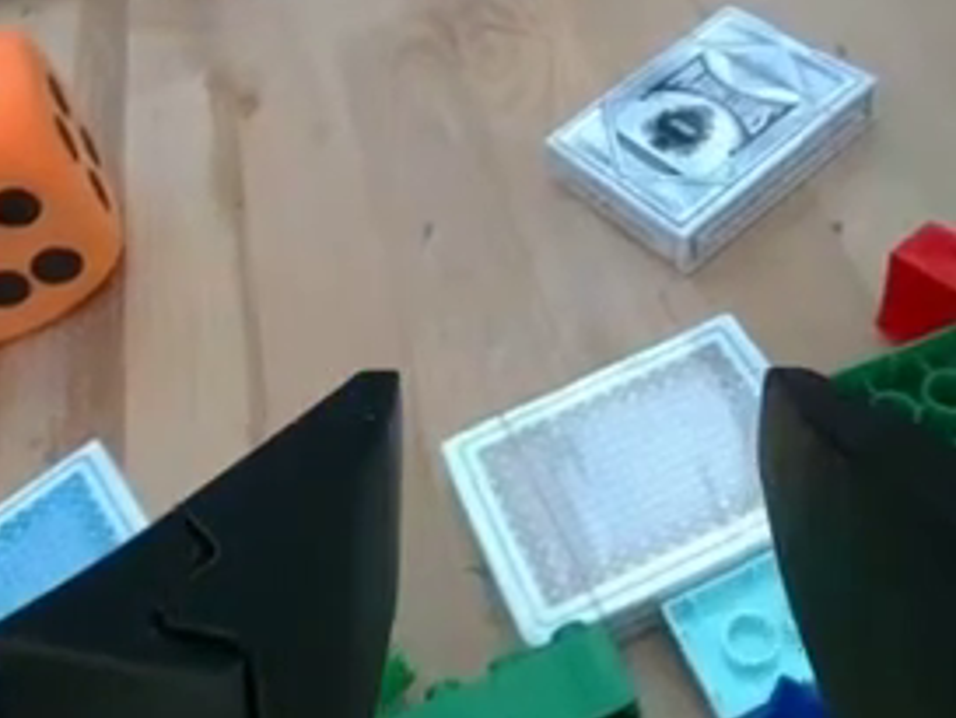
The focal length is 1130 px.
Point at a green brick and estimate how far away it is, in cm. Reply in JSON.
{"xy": [943, 376], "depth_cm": 28.9}
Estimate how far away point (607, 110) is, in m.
0.38
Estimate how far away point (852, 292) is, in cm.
33.9
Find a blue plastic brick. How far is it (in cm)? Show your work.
Pixel: (733, 632)
Edge pixels: (715, 580), (771, 693)
Apparent size = √((771 − 715)² + (693 − 580)²) = 126 px
Actual size ≈ 2.8 cm
Distance from the camera = focal length × actual size ÷ apparent size = 1130 × 2.8 ÷ 126 = 25.1 cm
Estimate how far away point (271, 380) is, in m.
0.36
